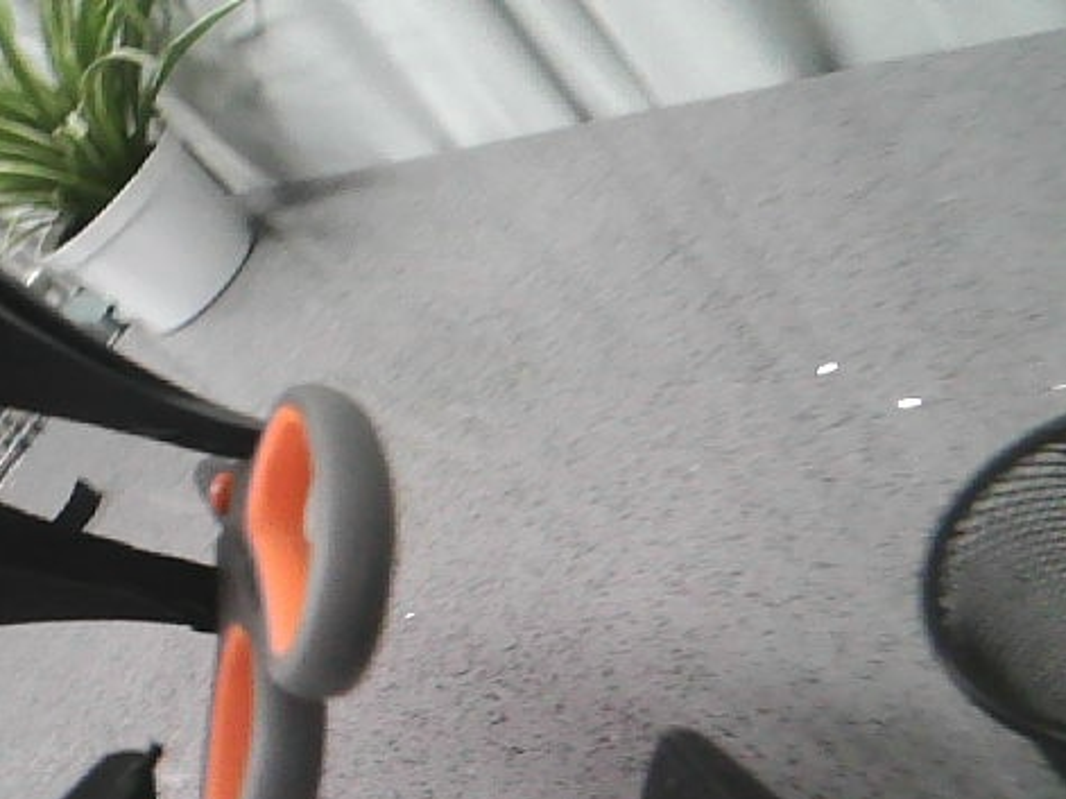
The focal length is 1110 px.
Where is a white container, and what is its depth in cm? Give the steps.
Pixel: (161, 250)
Endpoints: (109, 299), (219, 185)
Span in the image = sqrt((219 - 109)**2 + (299 - 185)**2) = 158 px
Physical span ~ 14.8 cm
Distance from the camera = focal length * physical span / span in the image = 1110 * 14.8 / 158 = 104.0 cm
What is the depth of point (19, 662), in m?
0.82
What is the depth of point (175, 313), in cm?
105.5
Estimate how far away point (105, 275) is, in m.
1.03
